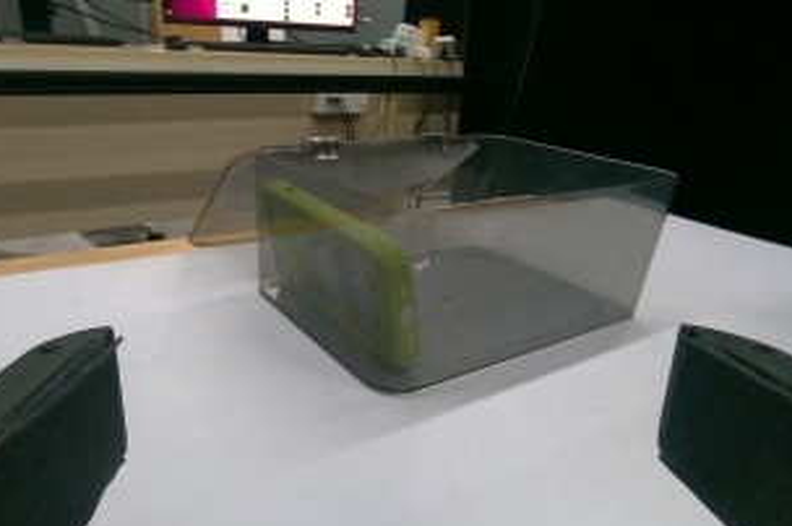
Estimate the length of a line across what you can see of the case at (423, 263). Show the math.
Physical size ≈ 25.4 cm
Edges: (259, 263), (650, 263)
Size in the image = 650 - 259 = 391 px
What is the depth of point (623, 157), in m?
1.531
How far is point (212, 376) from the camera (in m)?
0.298
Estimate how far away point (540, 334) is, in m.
0.333
